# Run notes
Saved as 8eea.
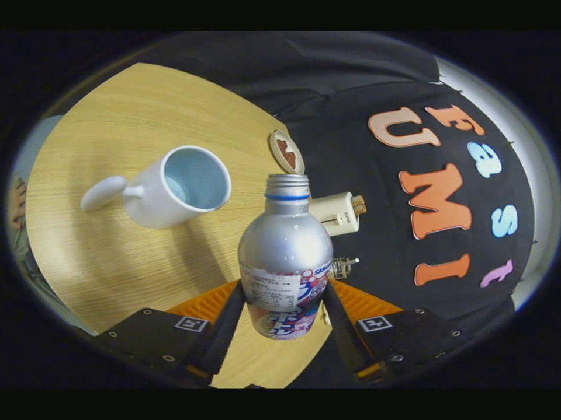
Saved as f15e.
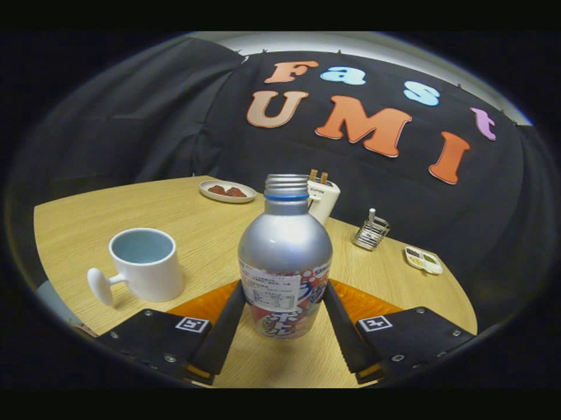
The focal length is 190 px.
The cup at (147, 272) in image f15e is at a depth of 0.138 m.
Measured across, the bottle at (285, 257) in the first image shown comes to 0.062 m.
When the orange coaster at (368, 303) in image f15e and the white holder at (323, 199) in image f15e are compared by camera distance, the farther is the white holder.
